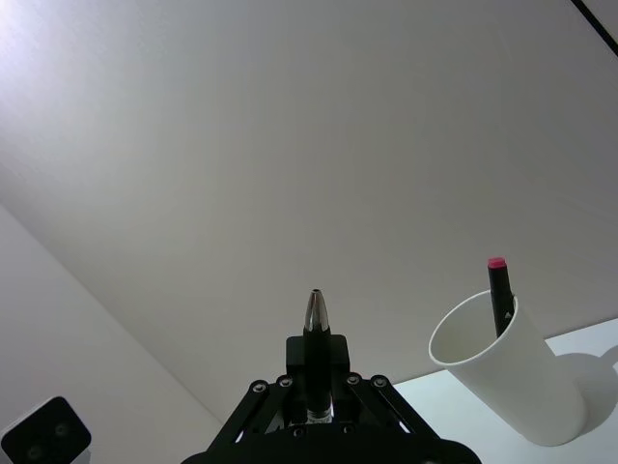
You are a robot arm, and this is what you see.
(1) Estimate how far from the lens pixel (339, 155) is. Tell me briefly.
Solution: It's roughly 421 mm from the lens.
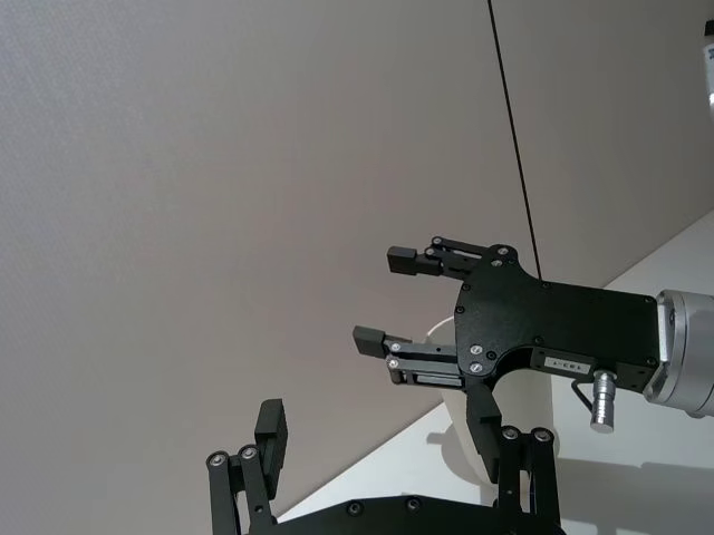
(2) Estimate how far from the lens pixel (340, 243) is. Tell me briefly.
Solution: It's roughly 355 mm from the lens.
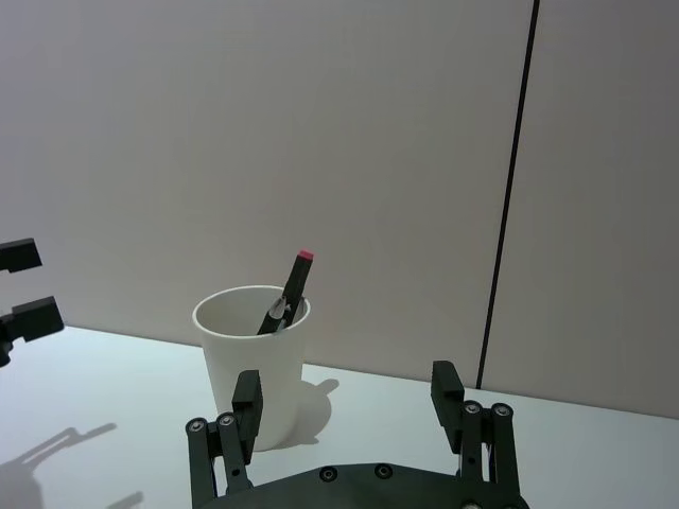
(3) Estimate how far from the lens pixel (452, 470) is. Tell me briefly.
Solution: It's roughly 324 mm from the lens.
